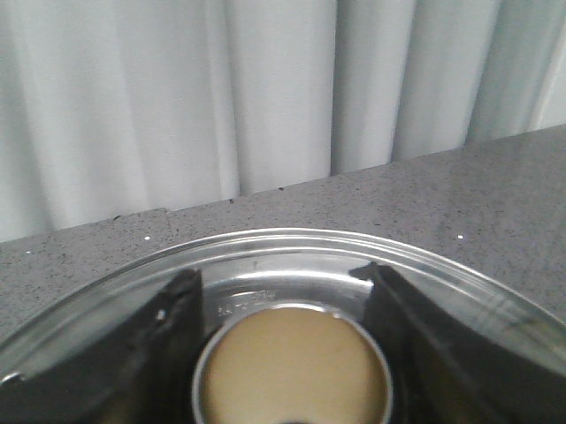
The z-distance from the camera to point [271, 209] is 47.8 cm.
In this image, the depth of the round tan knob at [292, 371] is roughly 8.6 cm.
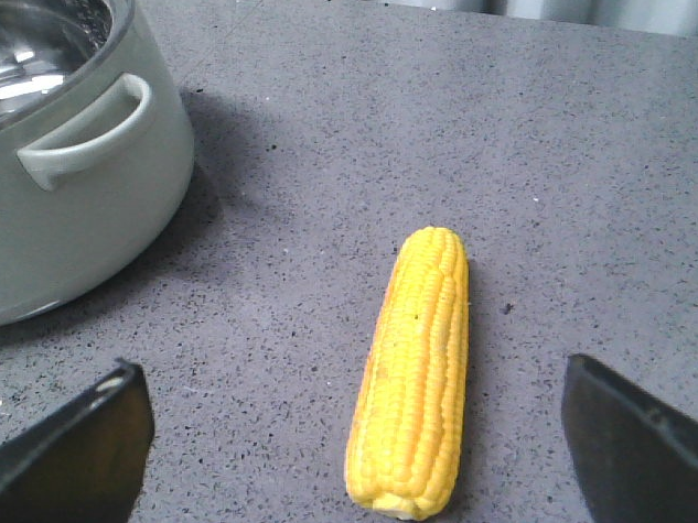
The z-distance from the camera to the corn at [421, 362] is 25.1 cm.
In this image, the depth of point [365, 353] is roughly 31.0 cm.
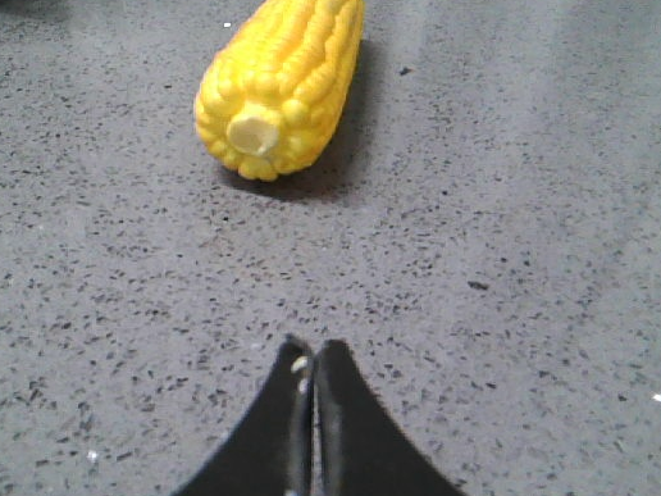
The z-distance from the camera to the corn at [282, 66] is 20.4 cm.
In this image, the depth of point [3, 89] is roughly 25.9 cm.
